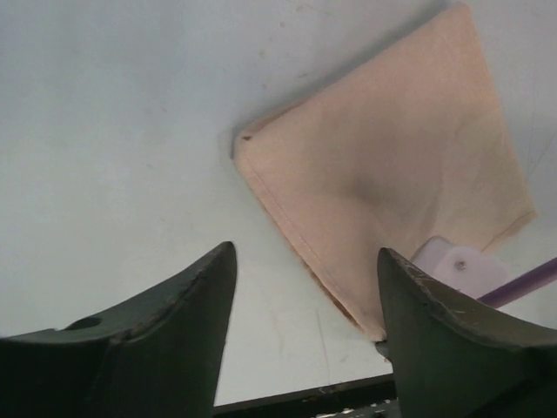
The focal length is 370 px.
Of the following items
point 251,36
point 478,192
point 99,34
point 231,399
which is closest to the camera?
point 99,34

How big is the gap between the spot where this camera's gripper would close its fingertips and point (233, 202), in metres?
0.135

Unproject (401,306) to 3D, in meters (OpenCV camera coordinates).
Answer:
(0.036, 0.028, 0.106)

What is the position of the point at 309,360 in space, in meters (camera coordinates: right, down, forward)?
(0.027, 0.130, 0.320)

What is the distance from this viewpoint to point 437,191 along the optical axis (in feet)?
1.152

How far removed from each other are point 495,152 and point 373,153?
16.0 cm

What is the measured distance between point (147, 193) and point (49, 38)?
101 mm

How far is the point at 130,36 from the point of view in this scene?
234 millimetres

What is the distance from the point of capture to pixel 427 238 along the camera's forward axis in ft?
1.161

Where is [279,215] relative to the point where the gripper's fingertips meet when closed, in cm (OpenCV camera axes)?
(-0.9, -1.3, 14.0)

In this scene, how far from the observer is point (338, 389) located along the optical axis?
339 mm

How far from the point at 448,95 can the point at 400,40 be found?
7.3 centimetres

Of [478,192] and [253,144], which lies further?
[478,192]

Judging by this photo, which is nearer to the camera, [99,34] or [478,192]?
[99,34]

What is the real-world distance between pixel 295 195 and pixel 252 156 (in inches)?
1.81

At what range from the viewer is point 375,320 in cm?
33.9

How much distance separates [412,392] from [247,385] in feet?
0.756

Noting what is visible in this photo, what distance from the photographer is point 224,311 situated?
0.447 feet

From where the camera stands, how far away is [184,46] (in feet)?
0.810

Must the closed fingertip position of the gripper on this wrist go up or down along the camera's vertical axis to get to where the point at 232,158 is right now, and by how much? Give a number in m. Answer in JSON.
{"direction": "up", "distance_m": 0.054}

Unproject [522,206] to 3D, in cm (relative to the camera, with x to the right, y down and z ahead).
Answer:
(27.5, -0.2, 39.8)

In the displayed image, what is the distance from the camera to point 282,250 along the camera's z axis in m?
0.295

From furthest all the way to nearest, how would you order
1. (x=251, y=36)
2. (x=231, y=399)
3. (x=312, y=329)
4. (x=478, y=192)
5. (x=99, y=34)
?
(x=478, y=192), (x=312, y=329), (x=231, y=399), (x=251, y=36), (x=99, y=34)

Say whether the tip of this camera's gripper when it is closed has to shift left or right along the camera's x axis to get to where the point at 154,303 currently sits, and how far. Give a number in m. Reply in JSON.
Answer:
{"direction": "left", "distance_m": 0.040}

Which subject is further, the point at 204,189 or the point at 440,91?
the point at 440,91

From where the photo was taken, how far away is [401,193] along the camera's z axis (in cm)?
33.5

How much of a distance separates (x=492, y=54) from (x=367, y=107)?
164 millimetres
